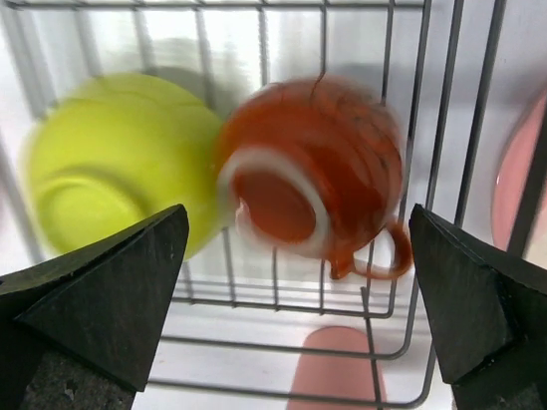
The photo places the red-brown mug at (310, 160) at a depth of 140 millimeters.
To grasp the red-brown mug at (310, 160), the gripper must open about 77 millimeters.
